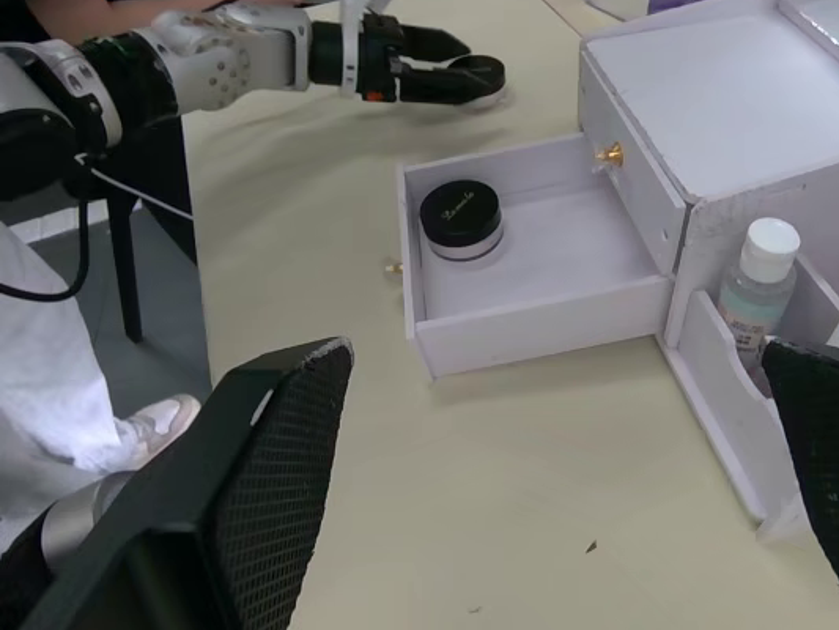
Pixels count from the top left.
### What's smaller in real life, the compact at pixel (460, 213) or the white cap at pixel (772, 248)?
The white cap.

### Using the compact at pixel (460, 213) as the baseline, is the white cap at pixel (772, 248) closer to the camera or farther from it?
Closer.

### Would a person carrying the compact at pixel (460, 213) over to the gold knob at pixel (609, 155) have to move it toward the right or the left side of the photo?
Right.

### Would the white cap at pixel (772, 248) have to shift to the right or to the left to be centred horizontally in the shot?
Left.

